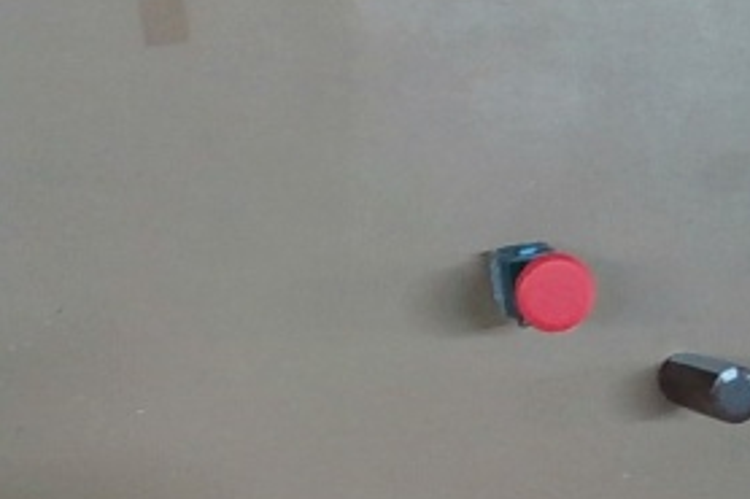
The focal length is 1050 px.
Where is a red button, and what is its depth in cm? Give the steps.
Position in the image: (554, 287)
Endpoints: (516, 291), (594, 291)
Size in the image = 594 - 516 = 78 px
Physical size ≈ 3.9 cm
Depth = focal length * physical size / size in the image = 1050 * 3.9 / 78 = 52.5 cm
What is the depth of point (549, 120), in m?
0.572
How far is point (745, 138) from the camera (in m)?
0.581
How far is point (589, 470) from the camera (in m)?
0.596
